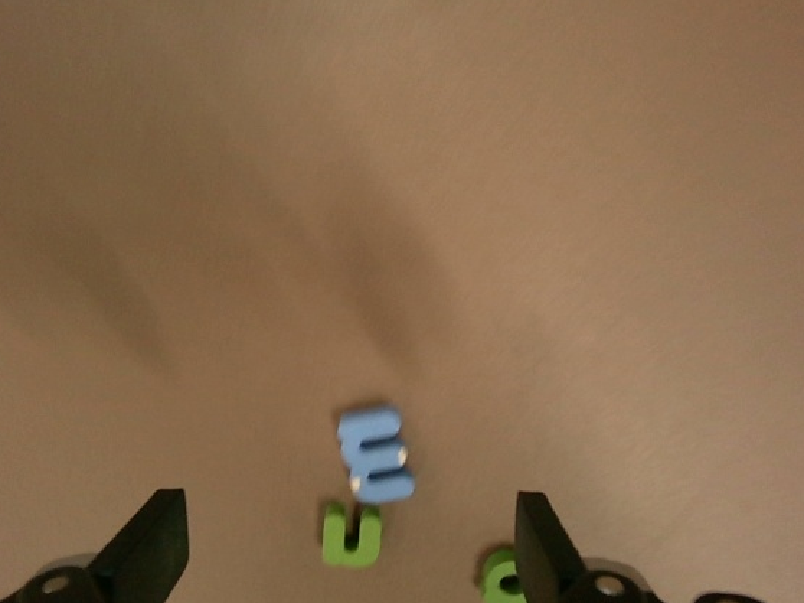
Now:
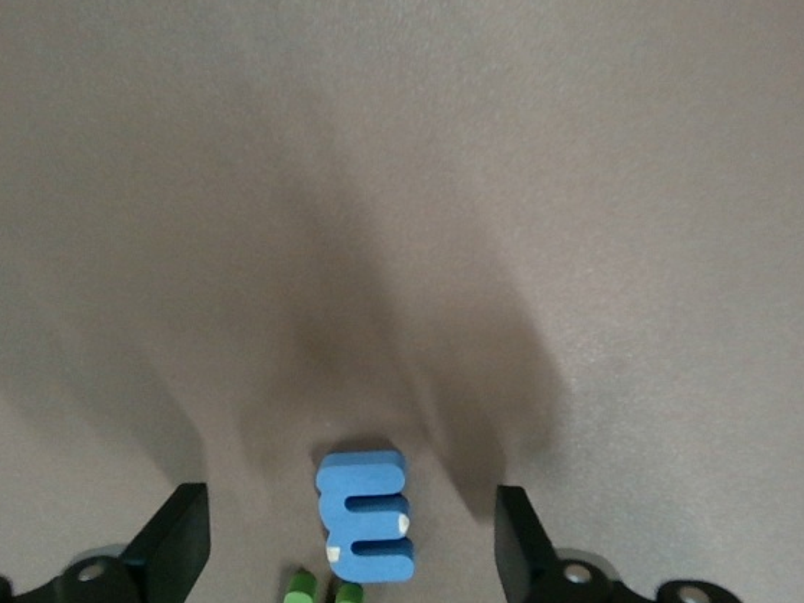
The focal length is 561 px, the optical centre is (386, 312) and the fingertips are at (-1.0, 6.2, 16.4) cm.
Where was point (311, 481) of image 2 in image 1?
[333, 433]
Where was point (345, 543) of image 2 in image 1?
[362, 476]
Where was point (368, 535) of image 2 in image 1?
[378, 468]
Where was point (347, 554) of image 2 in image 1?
[365, 484]
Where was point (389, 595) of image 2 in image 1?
[398, 510]
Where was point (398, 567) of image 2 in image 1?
[402, 488]
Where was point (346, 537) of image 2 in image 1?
[363, 471]
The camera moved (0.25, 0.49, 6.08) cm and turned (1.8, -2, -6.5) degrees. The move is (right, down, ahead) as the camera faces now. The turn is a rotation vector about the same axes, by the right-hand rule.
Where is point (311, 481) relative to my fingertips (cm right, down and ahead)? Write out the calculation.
Match in image 1: (333, 433)
Lens distortion: small
With the camera's turn undone = (333, 433) rotated by (-1.8, 2, 6.5) degrees = (338, 445)
Shift in y = 445 - 481 = -36 px
Pixels from centre = 445 - 312 = 133 px
Depth = (focal length * move down - pixels from centre * move ahead) / shift = (561 * 0.49 - 133 * 6.08) / (-36) = (274.89 - 808.64) / (-36) = -533.75 / (-36) = 14.8 cm
Right of the camera = (x - centre x) * depth / focal length = (311 - 386) * 14.8 / 561 = -2.0 cm
Down from the camera = (y - centre y) * depth / focal length = (481 - 312) * 14.8 / 561 = 4.5 cm
Offset = (right, down, depth) - fingertips = (-2.0, 4.5, 14.8) - (-1.0, 6.2, 16.4) = (-1.0, -1.7, -1.6) cm
If I closed now, would that point be between the fingertips? no
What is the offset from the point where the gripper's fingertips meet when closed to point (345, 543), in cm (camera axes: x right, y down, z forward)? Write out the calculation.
Match in image 1: (362, 476)
Lens distortion: small
With the camera's turn undone = (362, 476) rotated by (-1.8, 2, 6.5) degrees = (362, 492)
Shift in y = 492 - 543 = -51 px
Pixels from centre = 492 - 312 = 180 px
Depth = (focal length * move down - pixels from centre * move ahead) / shift = (561 * 0.49 - 180 * 6.08) / (-51) = (274.89 - 1094.4) / (-51) = -819.51 / (-51) = 16.1 cm
Right of the camera = (x - centre x) * depth / focal length = (345 - 386) * 16.1 / 561 = -1.2 cm
Down from the camera = (y - centre y) * depth / focal length = (543 - 312) * 16.1 / 561 = 6.6 cm
Offset = (right, down, depth) - fingertips = (-1.2, 6.6, 16.1) - (-1.0, 6.2, 16.4) = (-0.2, 0.4, -0.3) cm
If I closed now, would that point be between the fingertips? yes
